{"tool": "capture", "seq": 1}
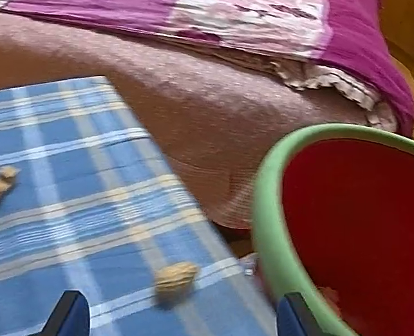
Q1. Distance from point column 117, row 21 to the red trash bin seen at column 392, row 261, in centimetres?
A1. 64.3 cm

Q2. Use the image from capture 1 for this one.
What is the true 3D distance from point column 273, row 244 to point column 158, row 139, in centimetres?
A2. 51.7 cm

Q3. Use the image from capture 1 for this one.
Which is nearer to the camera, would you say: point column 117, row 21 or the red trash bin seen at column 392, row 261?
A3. The red trash bin seen at column 392, row 261

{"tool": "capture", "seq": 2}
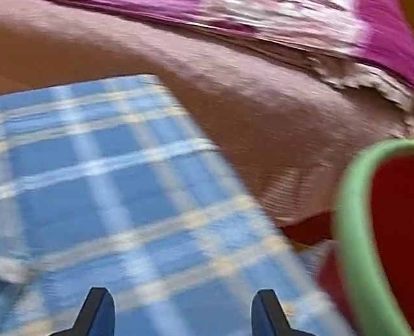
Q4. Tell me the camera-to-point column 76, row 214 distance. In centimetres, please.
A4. 23.7 cm

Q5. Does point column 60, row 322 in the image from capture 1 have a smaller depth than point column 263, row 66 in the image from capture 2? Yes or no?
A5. Yes

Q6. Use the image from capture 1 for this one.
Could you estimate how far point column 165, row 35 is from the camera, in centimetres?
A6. 71.1 cm

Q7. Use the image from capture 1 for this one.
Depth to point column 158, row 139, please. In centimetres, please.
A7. 72.2 cm

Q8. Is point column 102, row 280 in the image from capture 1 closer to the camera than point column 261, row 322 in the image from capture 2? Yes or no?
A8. No

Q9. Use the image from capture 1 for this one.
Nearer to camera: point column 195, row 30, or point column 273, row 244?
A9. Point column 273, row 244

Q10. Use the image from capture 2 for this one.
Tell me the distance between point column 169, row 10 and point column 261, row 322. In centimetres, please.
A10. 68.2 cm

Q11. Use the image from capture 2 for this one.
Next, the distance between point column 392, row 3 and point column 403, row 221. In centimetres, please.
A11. 90.8 cm

